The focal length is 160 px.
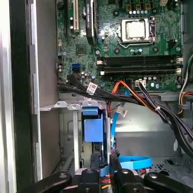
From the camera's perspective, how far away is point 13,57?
0.167m

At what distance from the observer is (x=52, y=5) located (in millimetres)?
308

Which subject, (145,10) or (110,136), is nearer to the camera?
(110,136)

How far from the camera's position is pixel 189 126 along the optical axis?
0.260 m

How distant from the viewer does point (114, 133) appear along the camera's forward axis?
277mm

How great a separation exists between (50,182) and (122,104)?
201mm

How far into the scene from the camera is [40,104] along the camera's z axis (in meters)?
0.230

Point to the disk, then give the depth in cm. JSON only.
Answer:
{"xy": [94, 129], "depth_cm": 18.1}

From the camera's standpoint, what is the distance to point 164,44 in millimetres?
312

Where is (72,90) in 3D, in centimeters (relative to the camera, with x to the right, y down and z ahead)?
(-4.0, -1.0, 26.9)

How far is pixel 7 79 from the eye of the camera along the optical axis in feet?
1.143

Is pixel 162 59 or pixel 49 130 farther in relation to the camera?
pixel 162 59

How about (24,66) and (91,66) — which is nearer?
(24,66)

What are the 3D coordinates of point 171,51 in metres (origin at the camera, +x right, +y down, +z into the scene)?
(0.147, -0.088, 0.311)

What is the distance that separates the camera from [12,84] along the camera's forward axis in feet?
0.552

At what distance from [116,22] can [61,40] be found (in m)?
0.114

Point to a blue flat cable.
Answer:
(135, 162)

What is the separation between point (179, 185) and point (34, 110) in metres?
0.146

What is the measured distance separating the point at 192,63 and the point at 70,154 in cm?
31.2
